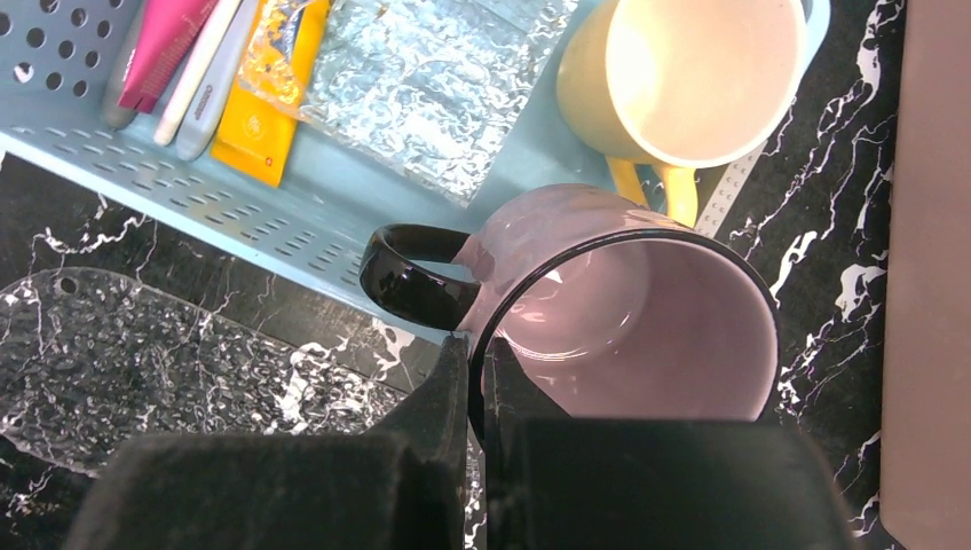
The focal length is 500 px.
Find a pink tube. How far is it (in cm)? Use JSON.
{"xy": [166, 31], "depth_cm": 21.6}
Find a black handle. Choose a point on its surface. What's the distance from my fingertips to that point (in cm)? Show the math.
Where the fingertips would meet: at (460, 339), depth ≈ 14.9 cm
Black handle: at (429, 298), depth ≈ 13.5 cm
Forward = object depth - fingertip depth = 13.5 - 14.9 = -1.4 cm
Right of the fingertips ≈ -0.7 cm
Down from the fingertips ≈ -1.3 cm
Straight-line distance = √(forward² + right² + down²) = √((-1.4)² + (-0.7)² + (-1.3)²) = 2.0 cm
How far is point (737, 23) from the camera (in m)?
0.19
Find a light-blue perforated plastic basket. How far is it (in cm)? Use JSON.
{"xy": [294, 228], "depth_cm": 25.0}
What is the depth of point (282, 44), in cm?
23.0
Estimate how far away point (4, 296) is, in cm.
26.2
